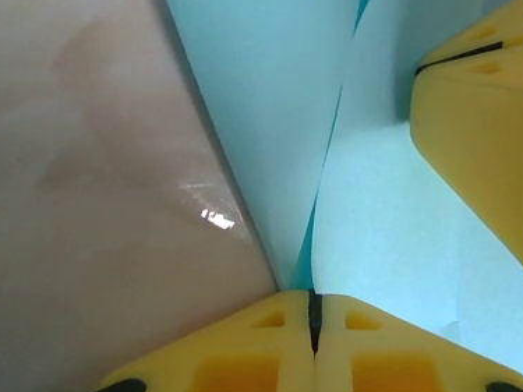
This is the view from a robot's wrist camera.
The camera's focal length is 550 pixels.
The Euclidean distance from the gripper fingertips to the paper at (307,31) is 5 cm.
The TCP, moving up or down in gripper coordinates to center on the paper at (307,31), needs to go 5 cm up.
